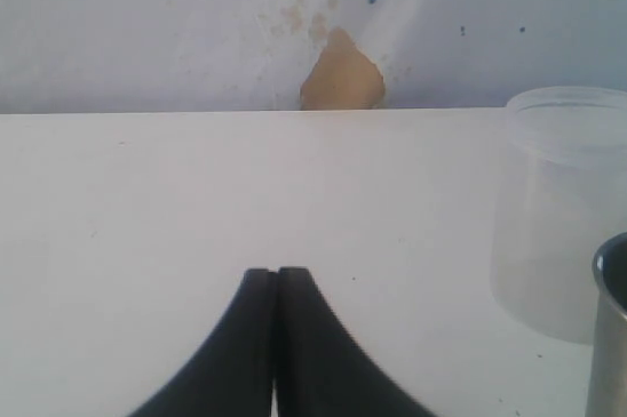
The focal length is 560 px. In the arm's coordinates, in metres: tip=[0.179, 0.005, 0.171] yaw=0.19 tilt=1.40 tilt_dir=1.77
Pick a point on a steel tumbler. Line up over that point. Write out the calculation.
Steel tumbler: at (614, 346)
Spot straight below the gripper: below the image
Gap right in the image ≈ 0.130 m
Gap up in the image ≈ 0.066 m
Image right, in the arm's axes = (cos(yaw), sin(yaw)) = (cos(0.19), sin(0.19)) = (0.982, 0.189)
Image up, in the arm's axes = (-sin(yaw), cos(yaw)) = (-0.189, 0.982)
Move = gap right × image right + gap up × image up = 0.130 × (0.982, 0.189) + 0.066 × (-0.189, 0.982) = (0.115, 0.089) m
New position = tip + move = (0.179, 0.005) + (0.115, 0.089) = (0.294, 0.094) m
Distance to move = √(0.115² + 0.089²) = 0.145 m
Lined up before moving (within 0.02 m)? 0.145 ≥ 0.02, so no
